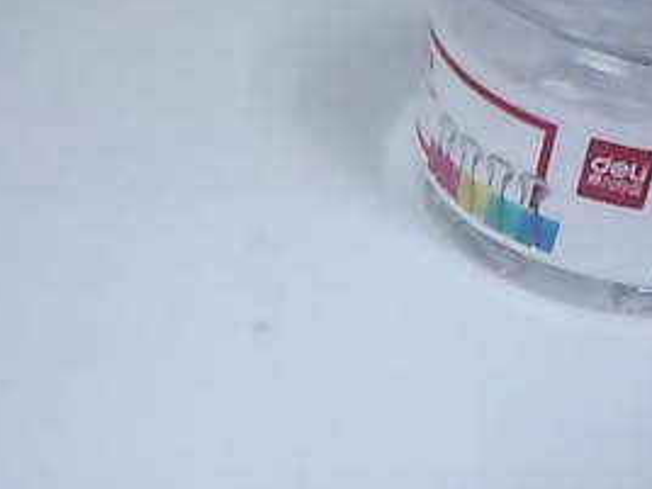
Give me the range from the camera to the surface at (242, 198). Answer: 10.3 inches.
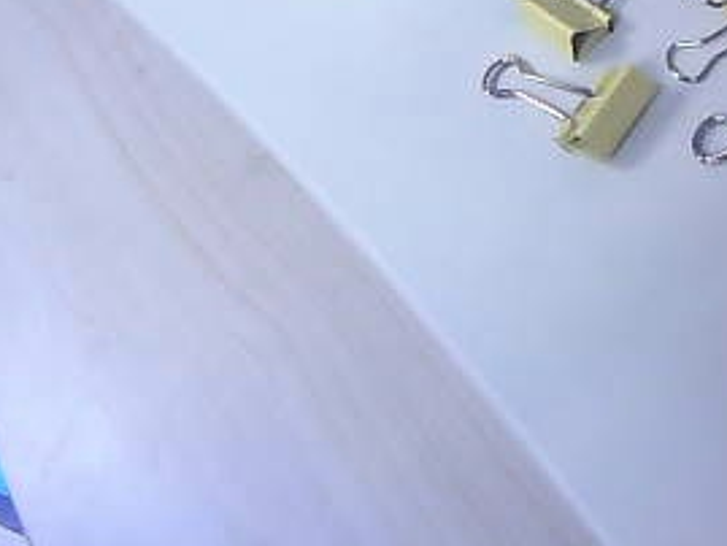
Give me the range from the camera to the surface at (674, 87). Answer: 13.4 inches.
